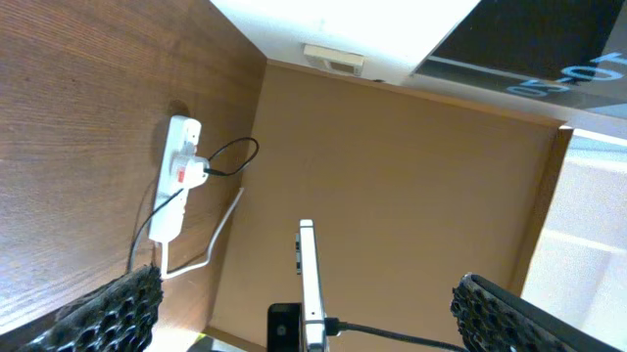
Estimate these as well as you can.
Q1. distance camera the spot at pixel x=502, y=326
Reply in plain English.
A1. Looks like 7.8 cm.

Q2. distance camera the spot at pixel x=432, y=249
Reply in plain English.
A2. Looks like 84.0 cm.

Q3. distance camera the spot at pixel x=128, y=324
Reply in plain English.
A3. Looks like 8.0 cm.

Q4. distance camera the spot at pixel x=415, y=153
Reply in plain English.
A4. Looks like 83.1 cm.

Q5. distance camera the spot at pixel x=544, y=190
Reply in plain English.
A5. Looks like 78.2 cm.

